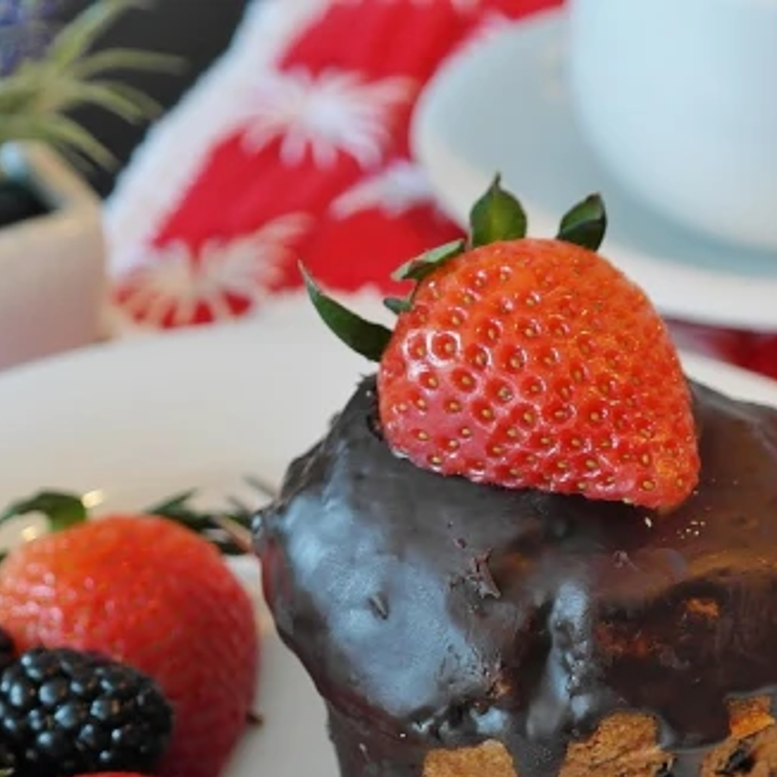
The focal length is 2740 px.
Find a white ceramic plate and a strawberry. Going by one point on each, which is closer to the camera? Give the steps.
White ceramic plate: at (749, 284), depth ≈ 46.3 cm
Strawberry: at (532, 363), depth ≈ 33.2 cm
Compare the depths: 33.2 < 46.3
Closer to the camera: strawberry
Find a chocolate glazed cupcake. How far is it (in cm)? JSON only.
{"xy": [568, 678], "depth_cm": 33.2}
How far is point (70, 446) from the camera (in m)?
0.430
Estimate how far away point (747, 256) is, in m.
0.481
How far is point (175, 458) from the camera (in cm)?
43.3
